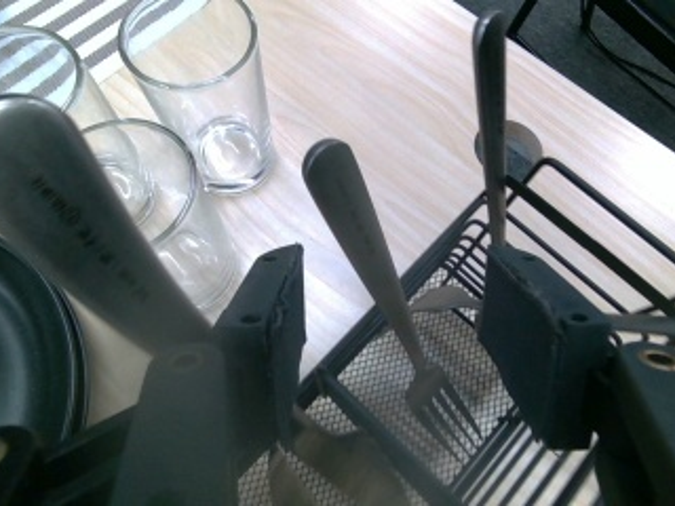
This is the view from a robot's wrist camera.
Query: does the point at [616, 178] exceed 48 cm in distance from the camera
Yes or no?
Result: no
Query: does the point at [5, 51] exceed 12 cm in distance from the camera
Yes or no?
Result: yes
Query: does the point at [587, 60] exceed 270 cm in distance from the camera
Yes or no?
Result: no
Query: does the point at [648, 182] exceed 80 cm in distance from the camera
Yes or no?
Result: no
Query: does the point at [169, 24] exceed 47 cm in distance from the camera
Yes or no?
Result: no
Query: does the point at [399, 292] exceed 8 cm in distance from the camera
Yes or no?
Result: yes
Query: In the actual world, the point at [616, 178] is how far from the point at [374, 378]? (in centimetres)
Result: approx. 22.4 cm
